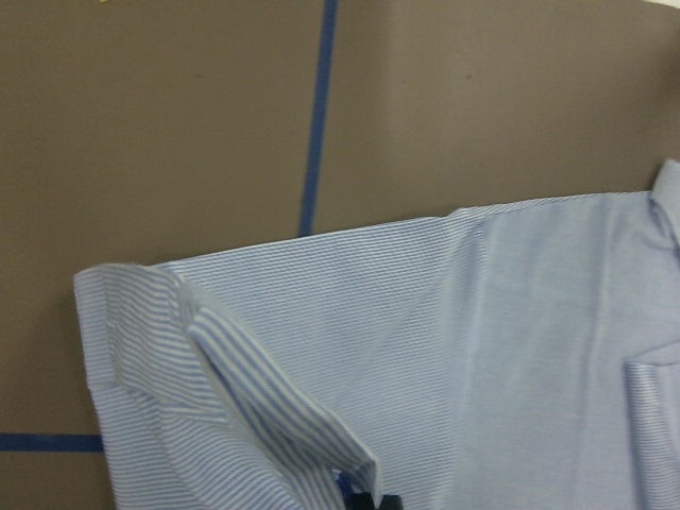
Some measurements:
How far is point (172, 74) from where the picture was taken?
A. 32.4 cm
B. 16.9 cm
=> A. 32.4 cm
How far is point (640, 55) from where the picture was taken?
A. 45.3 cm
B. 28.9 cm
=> A. 45.3 cm
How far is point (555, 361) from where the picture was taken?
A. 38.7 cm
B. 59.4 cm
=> A. 38.7 cm
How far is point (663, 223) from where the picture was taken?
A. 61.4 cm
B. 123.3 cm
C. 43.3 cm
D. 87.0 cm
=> C. 43.3 cm
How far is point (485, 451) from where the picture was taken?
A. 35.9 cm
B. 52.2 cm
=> A. 35.9 cm
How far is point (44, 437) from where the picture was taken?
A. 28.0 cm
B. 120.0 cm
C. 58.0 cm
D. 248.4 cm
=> A. 28.0 cm
